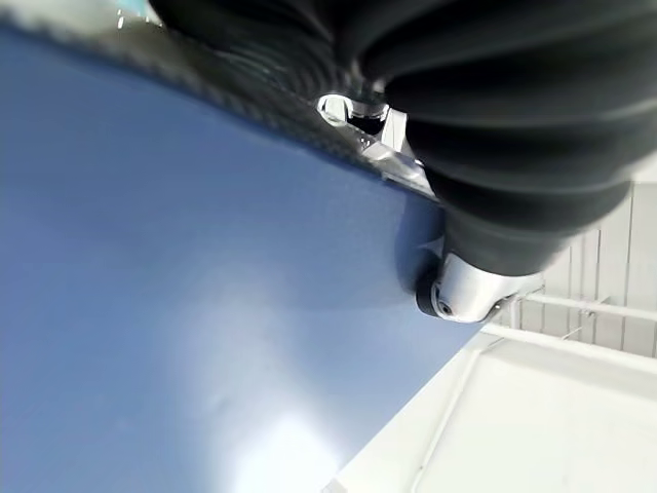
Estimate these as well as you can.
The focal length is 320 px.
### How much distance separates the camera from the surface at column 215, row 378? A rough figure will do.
96 millimetres

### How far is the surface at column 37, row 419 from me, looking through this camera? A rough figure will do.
77 millimetres

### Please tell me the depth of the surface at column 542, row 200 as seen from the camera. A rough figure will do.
69 millimetres

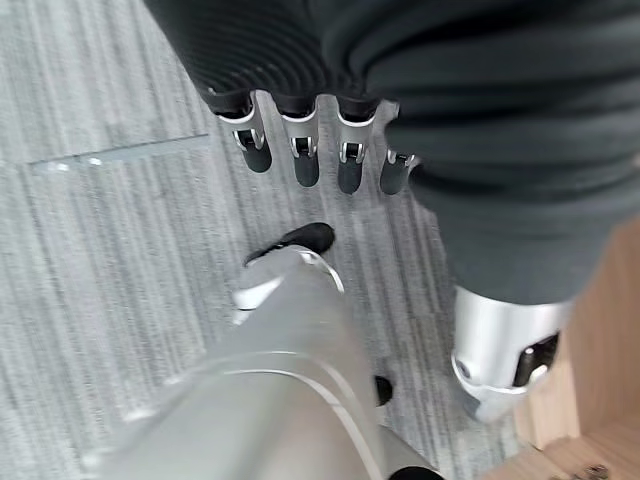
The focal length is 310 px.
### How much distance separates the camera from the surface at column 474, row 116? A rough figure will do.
53 millimetres

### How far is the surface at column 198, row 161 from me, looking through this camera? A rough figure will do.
577 millimetres

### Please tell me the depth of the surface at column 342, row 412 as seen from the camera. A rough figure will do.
123 millimetres

